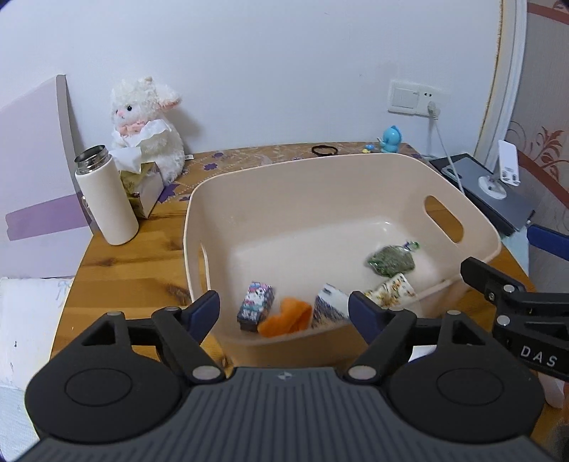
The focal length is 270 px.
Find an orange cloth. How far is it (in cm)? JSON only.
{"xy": [295, 315], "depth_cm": 25.4}
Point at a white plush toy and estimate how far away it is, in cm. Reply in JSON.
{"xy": [139, 103], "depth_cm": 38.9}
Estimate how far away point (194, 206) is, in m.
0.252
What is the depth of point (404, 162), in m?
0.323
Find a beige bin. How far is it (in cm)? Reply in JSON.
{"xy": [295, 226], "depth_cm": 35.5}
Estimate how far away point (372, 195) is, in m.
0.358
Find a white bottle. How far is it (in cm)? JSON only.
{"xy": [97, 175], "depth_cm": 28.2}
